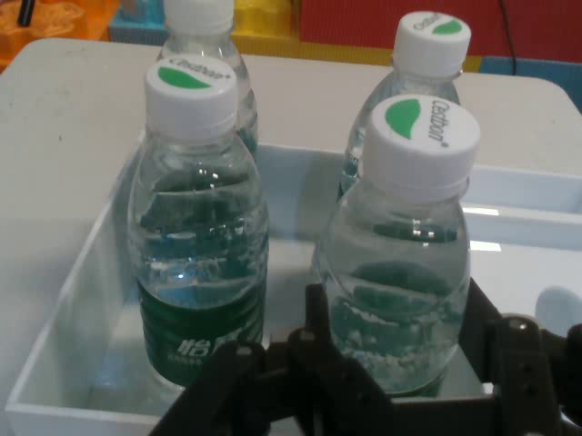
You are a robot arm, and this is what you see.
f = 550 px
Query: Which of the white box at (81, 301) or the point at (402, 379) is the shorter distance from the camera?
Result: the point at (402, 379)
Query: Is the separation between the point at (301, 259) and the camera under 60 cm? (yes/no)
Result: yes
